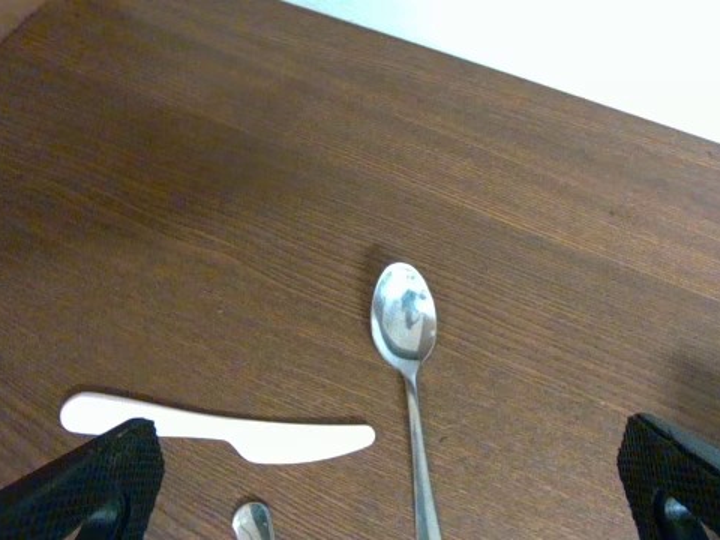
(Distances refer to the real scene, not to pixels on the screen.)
Operator: Measure how far the point at (531, 426) and the point at (590, 149) are from each other.
Robot: Around 8.9 inches.
Operator: Note to self: check how much farther the point at (590, 149) is from the camera than the point at (531, 426).
Robot: Around 3.7 inches.
Operator: The point at (56, 117) is how far from the camera?
Robot: Around 15.1 inches.
Operator: What is the depth value of the point at (437, 438)?
Robot: Around 11.0 inches.
Operator: I want to know how far the point at (636, 362) is from the camera.
Robot: Around 11.8 inches.
Operator: What's the distance to the point at (249, 395) from the camera position?
Robot: Around 11.5 inches.
Operator: Find the distance between the point at (671, 126) and the camera.
Robot: Around 15.2 inches.
